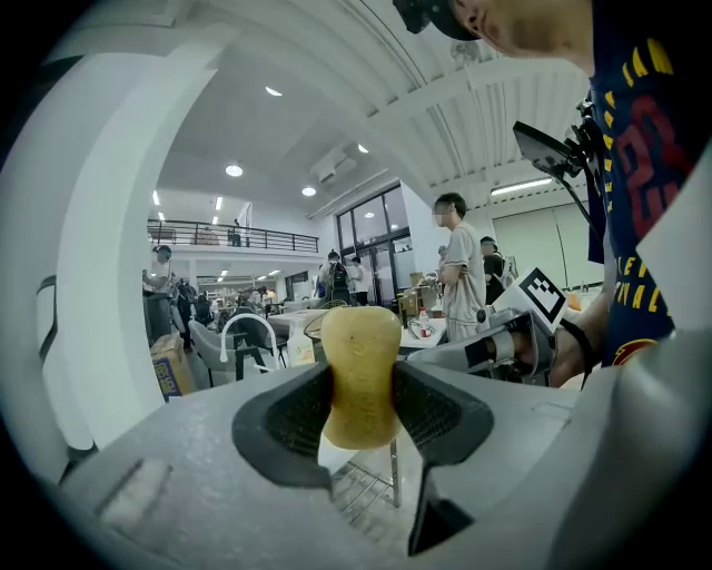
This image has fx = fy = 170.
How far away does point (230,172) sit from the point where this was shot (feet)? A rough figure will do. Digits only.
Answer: 12
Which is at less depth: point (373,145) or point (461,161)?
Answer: point (373,145)
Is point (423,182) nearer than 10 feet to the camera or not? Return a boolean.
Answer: True
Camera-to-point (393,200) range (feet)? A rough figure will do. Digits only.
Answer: 18
